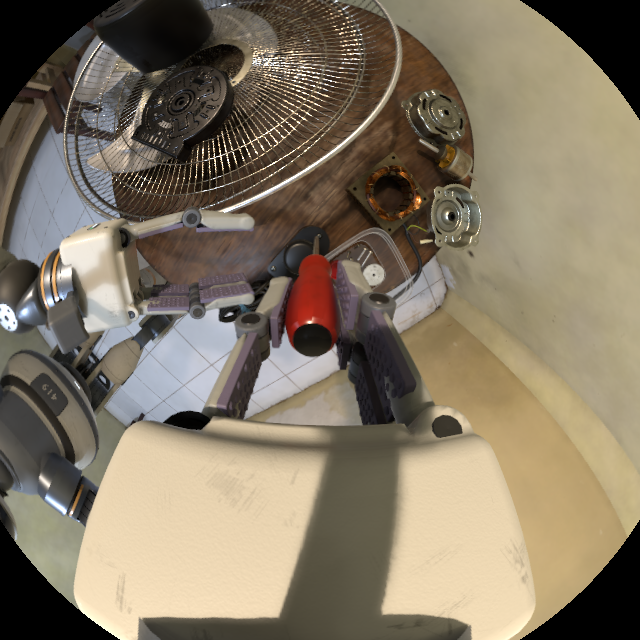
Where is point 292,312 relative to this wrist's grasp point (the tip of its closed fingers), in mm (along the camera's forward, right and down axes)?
(-24, -9, 5)

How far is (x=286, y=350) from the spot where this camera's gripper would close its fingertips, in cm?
104.6

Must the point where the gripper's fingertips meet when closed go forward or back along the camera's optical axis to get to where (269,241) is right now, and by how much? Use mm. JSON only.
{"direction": "forward", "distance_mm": 205}

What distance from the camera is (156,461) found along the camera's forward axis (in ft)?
0.09

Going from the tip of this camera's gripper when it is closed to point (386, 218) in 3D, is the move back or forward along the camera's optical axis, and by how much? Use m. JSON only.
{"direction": "forward", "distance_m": 0.158}

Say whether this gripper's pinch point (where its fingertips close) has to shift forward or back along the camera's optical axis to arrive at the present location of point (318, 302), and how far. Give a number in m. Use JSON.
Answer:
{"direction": "back", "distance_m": 0.024}

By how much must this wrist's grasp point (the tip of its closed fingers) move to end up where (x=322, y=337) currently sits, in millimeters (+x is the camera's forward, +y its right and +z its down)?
(-32, 5, 16)

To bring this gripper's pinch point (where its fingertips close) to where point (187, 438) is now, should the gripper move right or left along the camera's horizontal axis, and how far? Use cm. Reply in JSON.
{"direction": "left", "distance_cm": 2.1}

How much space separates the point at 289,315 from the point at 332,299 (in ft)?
0.08

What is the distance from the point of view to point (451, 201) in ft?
1.03

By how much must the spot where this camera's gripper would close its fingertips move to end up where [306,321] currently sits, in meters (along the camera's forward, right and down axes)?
(-0.032, -0.002, 0.009)

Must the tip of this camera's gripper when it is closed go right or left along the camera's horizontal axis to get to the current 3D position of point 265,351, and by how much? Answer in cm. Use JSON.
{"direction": "left", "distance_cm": 2.1}

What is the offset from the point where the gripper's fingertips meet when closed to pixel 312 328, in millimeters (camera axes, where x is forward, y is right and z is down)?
(-33, 1, 12)

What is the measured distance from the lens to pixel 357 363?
103 mm

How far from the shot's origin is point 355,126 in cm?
25.8

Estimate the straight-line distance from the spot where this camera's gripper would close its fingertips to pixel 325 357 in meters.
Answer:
1.08

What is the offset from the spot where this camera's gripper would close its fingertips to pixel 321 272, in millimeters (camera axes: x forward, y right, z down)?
(12, 5, -21)

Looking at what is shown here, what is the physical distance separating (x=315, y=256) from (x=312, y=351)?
0.09 metres

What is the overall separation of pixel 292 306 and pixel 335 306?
0.02 meters

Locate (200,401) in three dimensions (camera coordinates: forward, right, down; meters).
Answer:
(1.281, -0.782, 0.533)
